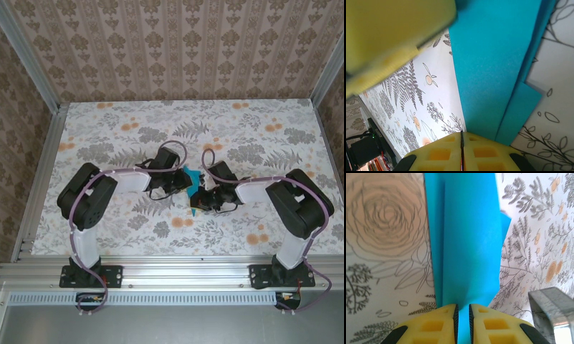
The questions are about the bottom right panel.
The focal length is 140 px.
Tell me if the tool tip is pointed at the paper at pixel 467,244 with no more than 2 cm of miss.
No.

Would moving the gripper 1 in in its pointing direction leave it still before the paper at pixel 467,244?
No.

